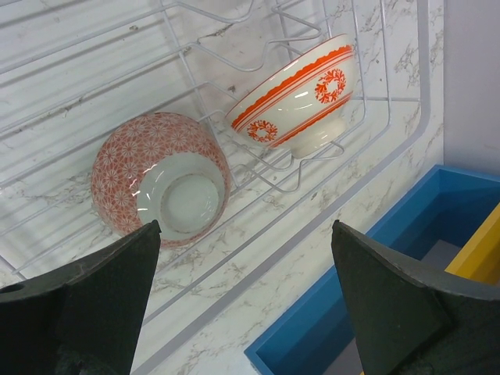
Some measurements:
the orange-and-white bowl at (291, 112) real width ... 9 centimetres.
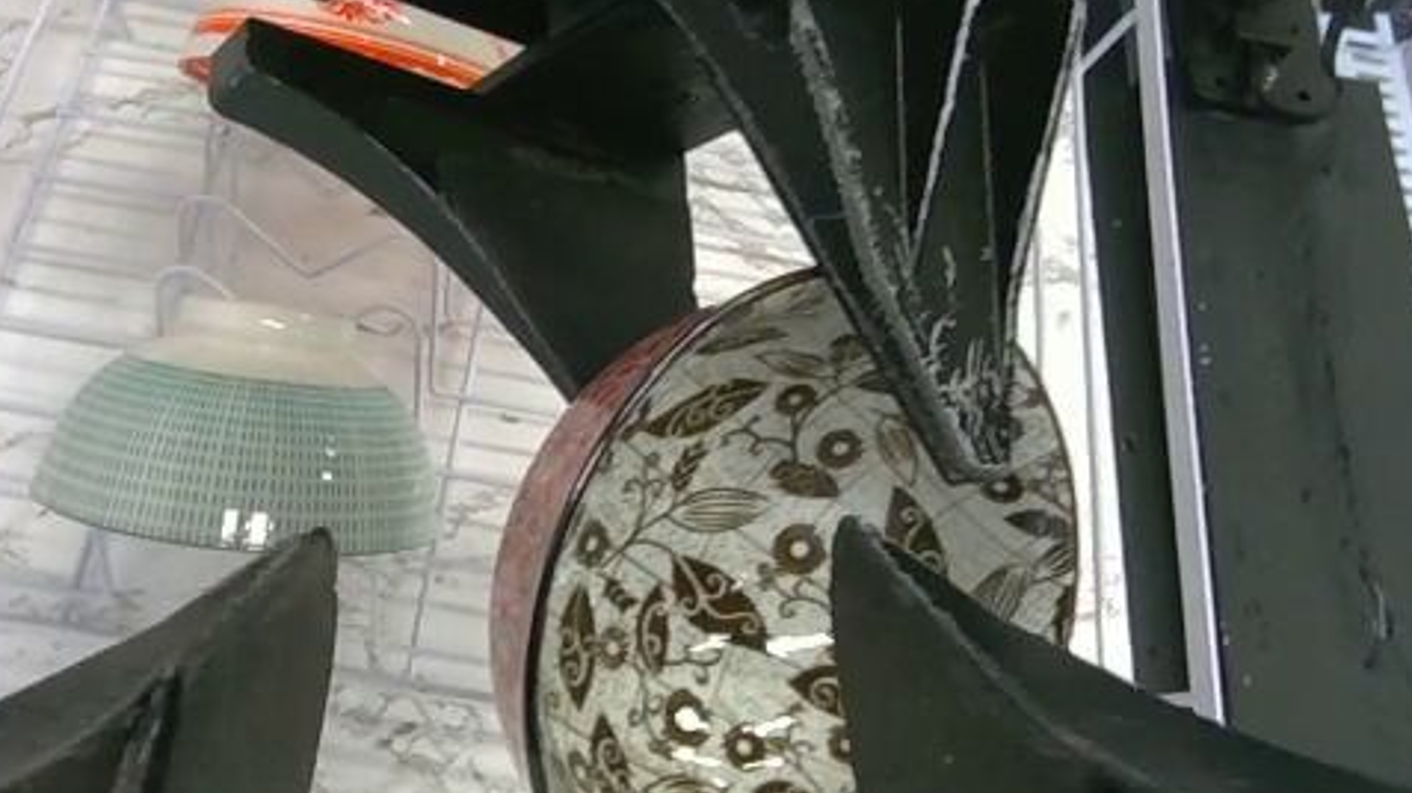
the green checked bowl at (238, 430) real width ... 9 centimetres.
